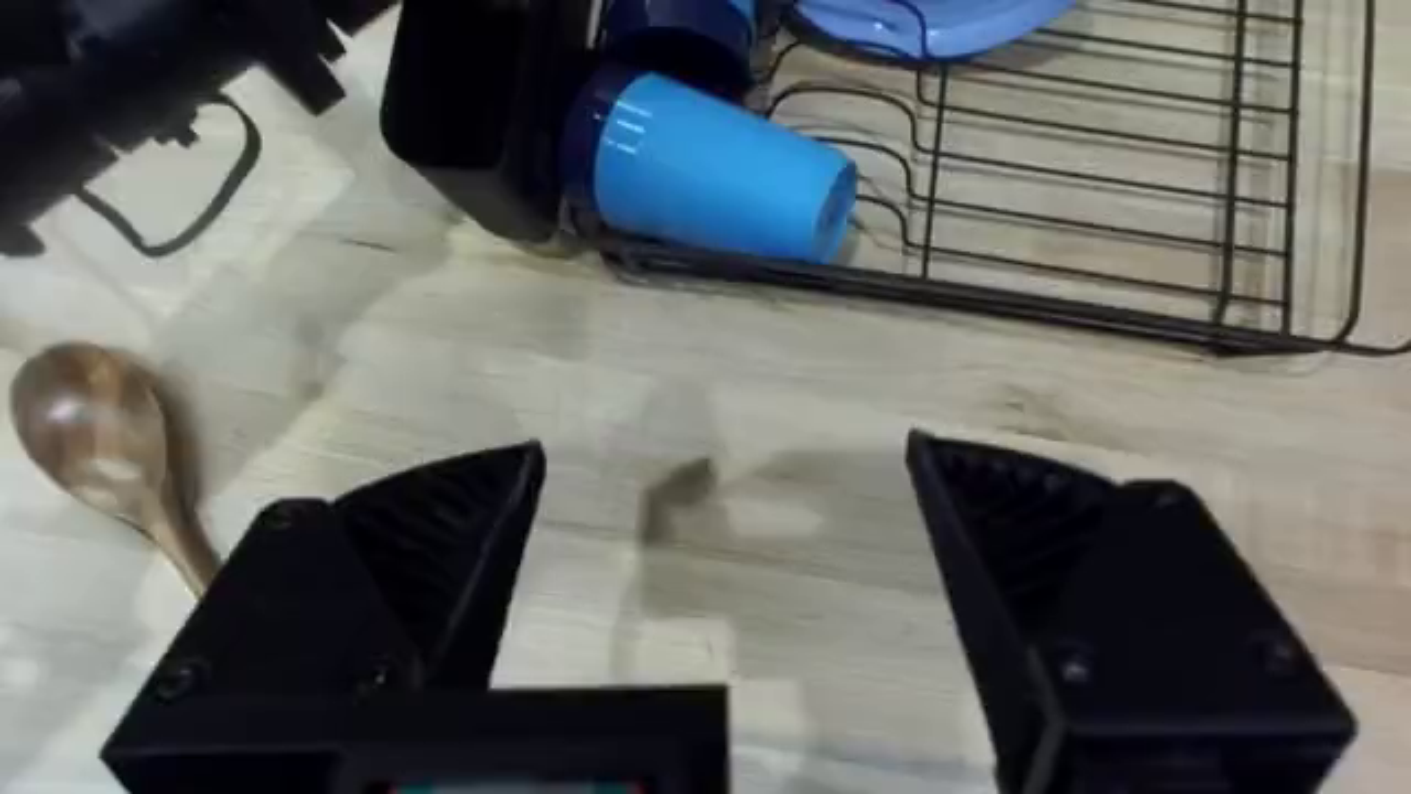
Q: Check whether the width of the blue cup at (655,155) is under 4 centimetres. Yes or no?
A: no
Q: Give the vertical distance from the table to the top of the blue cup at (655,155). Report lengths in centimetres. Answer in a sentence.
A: Its top is 10.9 centimetres up.
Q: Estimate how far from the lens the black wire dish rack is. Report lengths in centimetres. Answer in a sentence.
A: Its depth is about 45.2 centimetres.
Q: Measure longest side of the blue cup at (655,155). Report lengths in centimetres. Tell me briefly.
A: 13.3 centimetres end to end.
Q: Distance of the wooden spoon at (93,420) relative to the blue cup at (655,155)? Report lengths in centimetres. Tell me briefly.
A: Straight line: 33.1 centimetres.
